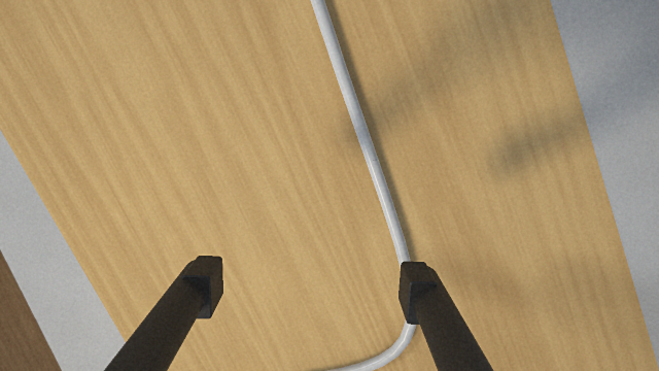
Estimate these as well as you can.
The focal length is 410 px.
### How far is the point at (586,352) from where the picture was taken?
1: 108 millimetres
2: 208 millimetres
2

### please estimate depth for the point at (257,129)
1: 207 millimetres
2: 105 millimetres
1

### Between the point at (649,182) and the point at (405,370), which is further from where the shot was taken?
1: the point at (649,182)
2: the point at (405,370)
2

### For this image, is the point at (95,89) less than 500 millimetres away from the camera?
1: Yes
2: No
1

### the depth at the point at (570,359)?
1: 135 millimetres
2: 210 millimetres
2

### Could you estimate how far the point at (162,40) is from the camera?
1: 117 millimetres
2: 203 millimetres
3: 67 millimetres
2

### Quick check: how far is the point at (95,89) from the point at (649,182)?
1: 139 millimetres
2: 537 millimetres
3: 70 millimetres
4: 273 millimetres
4

